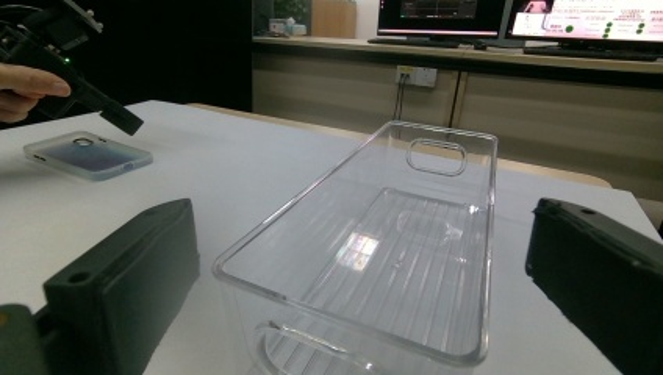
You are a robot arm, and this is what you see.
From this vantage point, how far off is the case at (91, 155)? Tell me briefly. The depth of the case at (91, 155) is 40.2 centimetres.
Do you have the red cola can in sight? No
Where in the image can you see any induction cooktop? I don't see any induction cooktop in this image.
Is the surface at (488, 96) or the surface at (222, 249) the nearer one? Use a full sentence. In the depth comparison of the surface at (488, 96) and the surface at (222, 249), the closer one is the surface at (222, 249).
